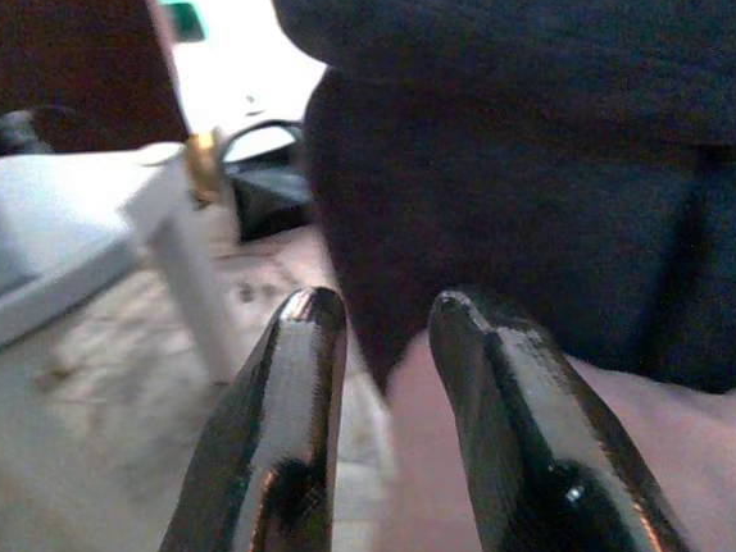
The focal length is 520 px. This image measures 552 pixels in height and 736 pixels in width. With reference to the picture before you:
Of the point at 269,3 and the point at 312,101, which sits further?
the point at 312,101

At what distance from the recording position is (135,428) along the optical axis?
0.77 m

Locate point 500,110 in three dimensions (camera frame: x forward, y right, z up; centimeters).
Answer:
(24.7, 6.3, 7.8)

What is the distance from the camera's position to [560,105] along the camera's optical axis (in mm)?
235

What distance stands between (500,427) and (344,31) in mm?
212

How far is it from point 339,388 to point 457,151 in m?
0.22

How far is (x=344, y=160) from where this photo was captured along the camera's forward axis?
306 millimetres

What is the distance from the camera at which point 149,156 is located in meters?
0.59

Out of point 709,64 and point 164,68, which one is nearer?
point 709,64

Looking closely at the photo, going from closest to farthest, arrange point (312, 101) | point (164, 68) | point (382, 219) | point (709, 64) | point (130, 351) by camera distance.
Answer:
1. point (709, 64)
2. point (312, 101)
3. point (382, 219)
4. point (130, 351)
5. point (164, 68)

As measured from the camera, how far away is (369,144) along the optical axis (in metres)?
0.29

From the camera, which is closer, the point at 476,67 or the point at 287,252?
the point at 476,67

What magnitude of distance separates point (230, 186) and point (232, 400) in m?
0.96

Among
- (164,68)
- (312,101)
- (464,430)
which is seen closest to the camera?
(464,430)

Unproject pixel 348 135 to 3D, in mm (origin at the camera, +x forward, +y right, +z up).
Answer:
(290, -11, 79)

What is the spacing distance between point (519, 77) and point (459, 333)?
0.18 m

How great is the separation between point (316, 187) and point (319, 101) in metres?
0.07

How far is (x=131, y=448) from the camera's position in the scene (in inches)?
29.53

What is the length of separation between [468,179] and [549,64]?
0.08m

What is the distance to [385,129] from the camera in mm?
279

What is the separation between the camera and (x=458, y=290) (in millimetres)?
99

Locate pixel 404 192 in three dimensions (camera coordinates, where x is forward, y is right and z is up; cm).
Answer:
(31.3, 2.2, 5.0)

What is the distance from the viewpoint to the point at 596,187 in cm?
28.1
